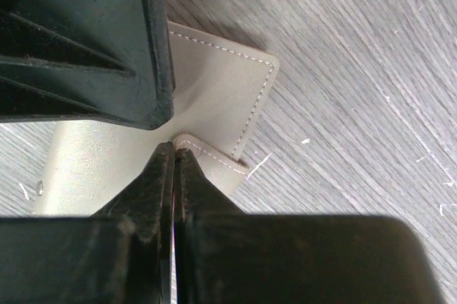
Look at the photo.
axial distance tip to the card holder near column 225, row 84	1.8 centimeters
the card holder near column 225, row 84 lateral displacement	2.0 centimeters right
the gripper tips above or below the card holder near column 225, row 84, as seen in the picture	below
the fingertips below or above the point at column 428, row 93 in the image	below
